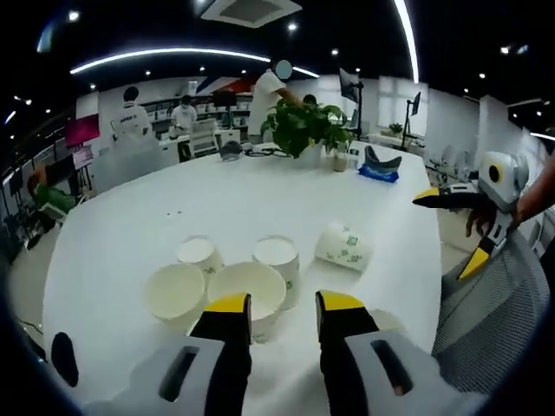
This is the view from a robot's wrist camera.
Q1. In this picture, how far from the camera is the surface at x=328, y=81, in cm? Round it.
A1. 486 centimeters

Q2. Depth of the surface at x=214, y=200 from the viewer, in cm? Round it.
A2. 51 centimeters

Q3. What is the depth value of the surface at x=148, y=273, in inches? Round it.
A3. 10 inches

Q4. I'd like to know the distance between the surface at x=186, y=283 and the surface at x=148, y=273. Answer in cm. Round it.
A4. 18 centimeters

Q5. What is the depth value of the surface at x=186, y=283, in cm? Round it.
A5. 16 centimeters

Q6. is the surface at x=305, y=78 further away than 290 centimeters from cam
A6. Yes

